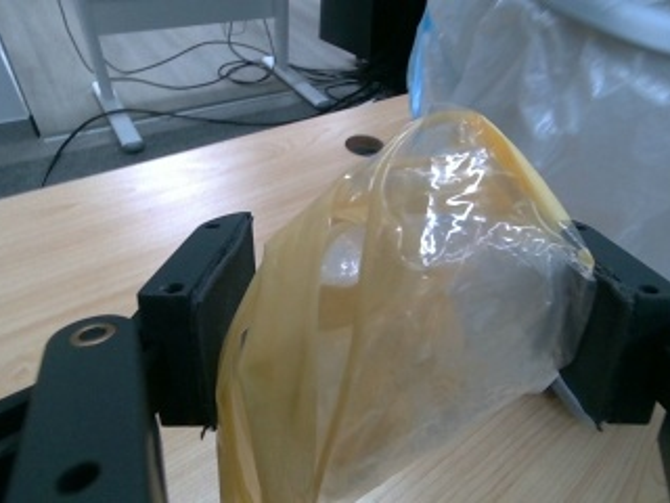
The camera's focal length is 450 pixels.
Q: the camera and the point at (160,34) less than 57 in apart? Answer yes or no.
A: no
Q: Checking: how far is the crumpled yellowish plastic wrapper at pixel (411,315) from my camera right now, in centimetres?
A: 7.6 cm
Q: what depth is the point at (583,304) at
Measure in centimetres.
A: 8.2 cm
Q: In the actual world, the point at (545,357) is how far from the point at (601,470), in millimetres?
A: 268 mm
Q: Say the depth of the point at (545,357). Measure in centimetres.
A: 8.5 cm
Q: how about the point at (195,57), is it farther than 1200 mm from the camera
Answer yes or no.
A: yes
